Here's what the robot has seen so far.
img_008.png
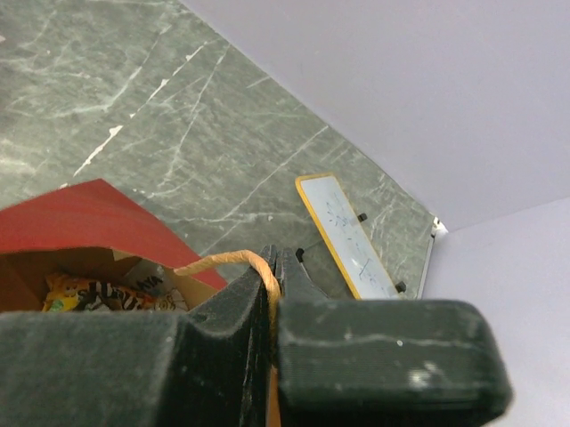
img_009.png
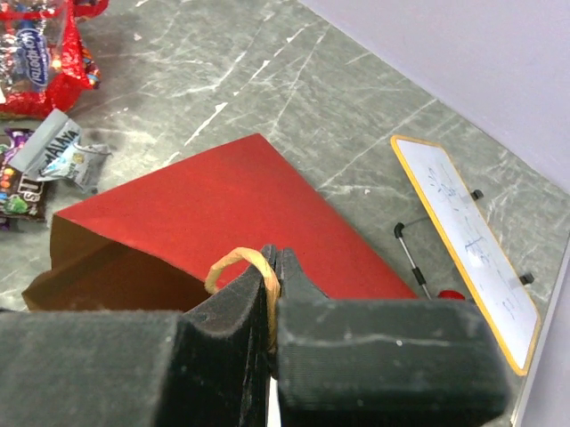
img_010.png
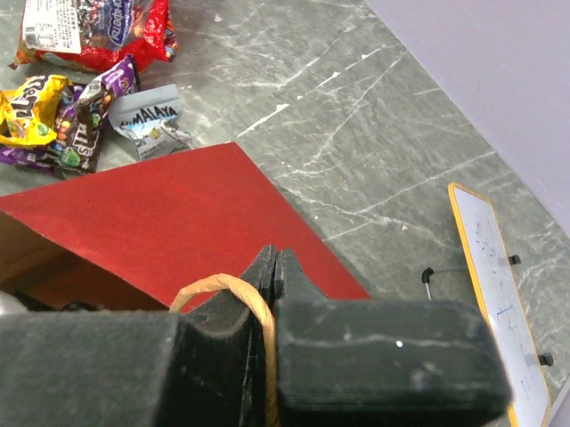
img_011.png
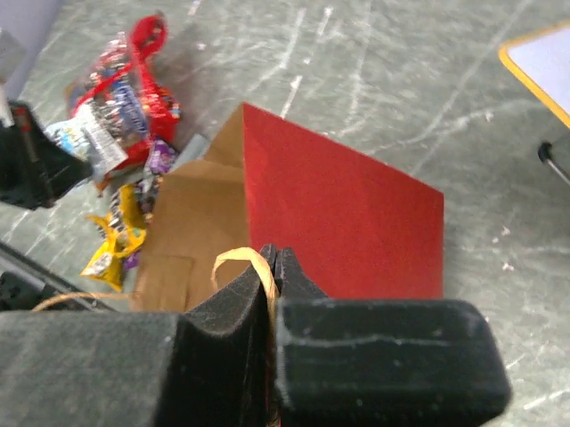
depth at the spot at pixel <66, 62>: 62.7cm
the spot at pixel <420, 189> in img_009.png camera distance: 40.5cm
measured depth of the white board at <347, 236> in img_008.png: 53.1cm
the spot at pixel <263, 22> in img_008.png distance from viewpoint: 59.7cm
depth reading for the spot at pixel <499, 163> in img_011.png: 42.9cm
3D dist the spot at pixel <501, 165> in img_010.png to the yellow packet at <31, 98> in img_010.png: 70.5cm
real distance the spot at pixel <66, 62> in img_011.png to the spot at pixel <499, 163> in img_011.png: 72.4cm
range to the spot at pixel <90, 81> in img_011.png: 50.4cm
